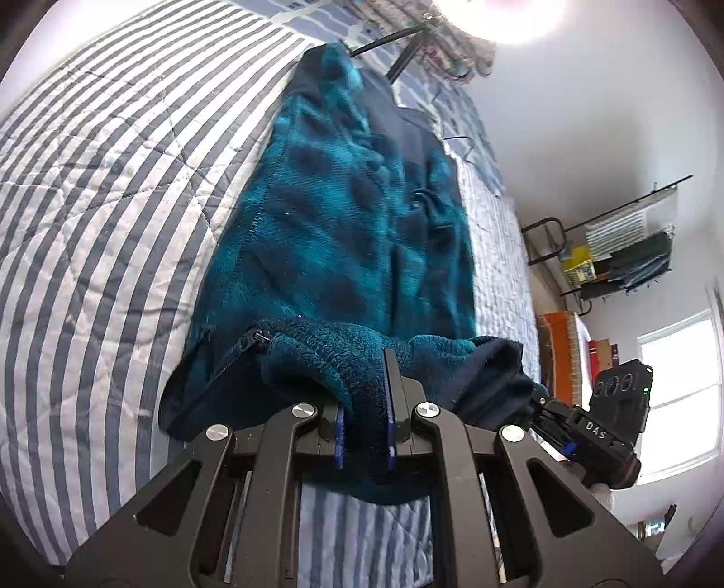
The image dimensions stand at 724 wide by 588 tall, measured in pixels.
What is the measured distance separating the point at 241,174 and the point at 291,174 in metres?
0.044

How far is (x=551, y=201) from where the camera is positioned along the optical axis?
1789 mm

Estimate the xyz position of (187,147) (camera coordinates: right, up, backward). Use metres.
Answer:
(-0.143, 0.114, -0.172)

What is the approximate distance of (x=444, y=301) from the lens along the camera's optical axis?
27.0 centimetres

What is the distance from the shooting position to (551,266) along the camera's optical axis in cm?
229.9

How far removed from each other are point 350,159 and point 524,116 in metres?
1.717

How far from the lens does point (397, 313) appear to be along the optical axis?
0.769ft

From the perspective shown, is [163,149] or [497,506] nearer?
[497,506]

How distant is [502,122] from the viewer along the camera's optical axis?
1.352 meters

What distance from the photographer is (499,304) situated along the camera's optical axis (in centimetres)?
47.1

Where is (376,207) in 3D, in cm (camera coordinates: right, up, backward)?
(1.2, 7.4, -24.9)

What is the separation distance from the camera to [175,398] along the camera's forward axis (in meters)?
0.123

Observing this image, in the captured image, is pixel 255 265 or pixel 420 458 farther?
pixel 255 265

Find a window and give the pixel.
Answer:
(679, 388)

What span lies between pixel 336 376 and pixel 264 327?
0.037 meters

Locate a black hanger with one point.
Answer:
(408, 59)

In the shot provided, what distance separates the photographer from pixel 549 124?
1257mm

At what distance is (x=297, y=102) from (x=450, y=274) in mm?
241

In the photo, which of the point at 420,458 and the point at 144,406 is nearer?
the point at 420,458
